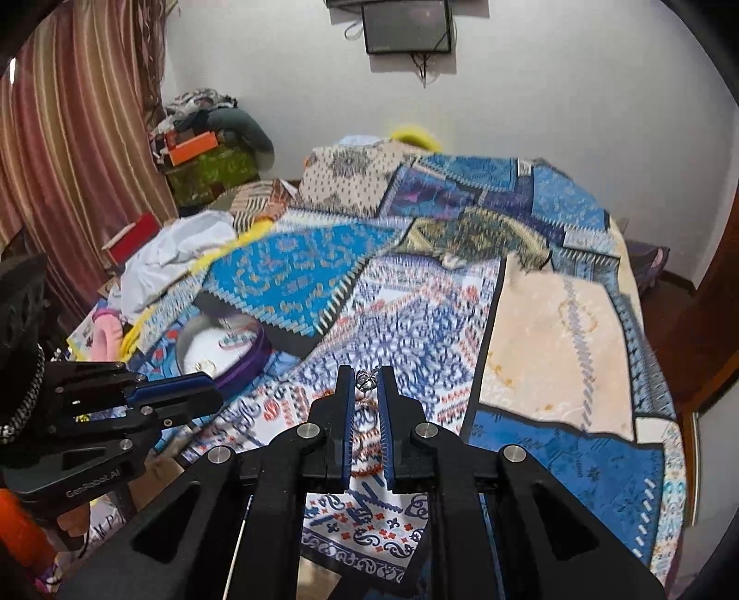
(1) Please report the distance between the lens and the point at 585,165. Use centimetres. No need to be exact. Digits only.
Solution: 95
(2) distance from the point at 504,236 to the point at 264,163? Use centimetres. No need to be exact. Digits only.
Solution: 174
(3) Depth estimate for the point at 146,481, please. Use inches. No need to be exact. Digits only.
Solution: 6
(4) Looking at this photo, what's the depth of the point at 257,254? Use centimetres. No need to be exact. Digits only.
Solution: 39
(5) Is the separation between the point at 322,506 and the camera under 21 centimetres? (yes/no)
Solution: yes
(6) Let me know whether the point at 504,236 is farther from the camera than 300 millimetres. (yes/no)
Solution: yes
